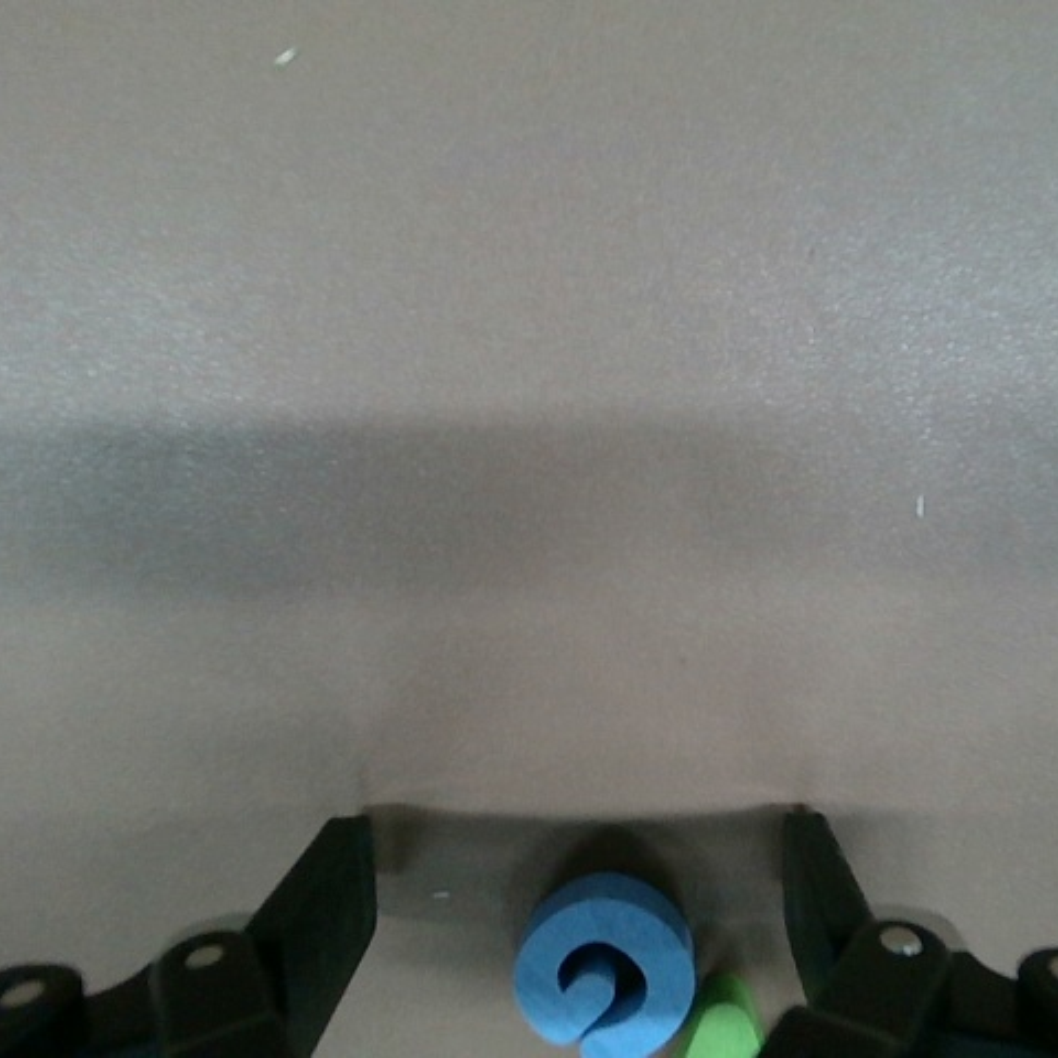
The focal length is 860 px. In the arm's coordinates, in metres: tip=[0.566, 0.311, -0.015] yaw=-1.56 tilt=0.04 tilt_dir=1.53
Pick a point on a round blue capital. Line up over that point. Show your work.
Round blue capital: at (607, 966)
Going straight down, the gripper lands at: (577, 843)
Offset right in the image ≈ 0.006 m
Offset up in the image ≈ -0.015 m
Image right, in the arm's axes = (cos(yaw), sin(yaw)) = (cos(-1.56), sin(-1.56)) = (0.011, -1.000)
Image up, in the arm's axes = (-sin(yaw), cos(yaw)) = (1.000, 0.011)
Move = offset right × image right + offset up × image up = 0.006 × (0.011, -1.000) + (-0.015) × (1.000, 0.011) = (-0.015, -0.006) m
New position = tip + move = (0.566, 0.311) + (-0.015, -0.006) = (0.551, 0.305) m
Distance to move = √((-0.015)² + (-0.006)²) = 0.016 m
Lined up before the move (within 0.02 m)? 0.016 < 0.02, so yes
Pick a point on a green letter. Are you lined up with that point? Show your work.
Green letter: at (721, 1026)
Going straight down, the gripper lands at: (577, 843)
Offset right in the image ≈ 0.026 m
Offset up in the image ≈ -0.025 m
Image right, in the arm's axes = (cos(yaw), sin(yaw)) = (cos(-1.56), sin(-1.56)) = (0.011, -1.000)
Image up, in the arm's axes = (-sin(yaw), cos(yaw)) = (1.000, 0.011)
Move = offset right × image right + offset up × image up = 0.026 × (0.011, -1.000) + (-0.025) × (1.000, 0.011) = (-0.025, -0.026) m
New position = tip + move = (0.566, 0.311) + (-0.025, -0.026) = (0.541, 0.285) m
Distance to move = √((-0.025)² + (-0.026)²) = 0.036 m
Lined up (within 0.02 m)? 0.036 ≥ 0.02, so no
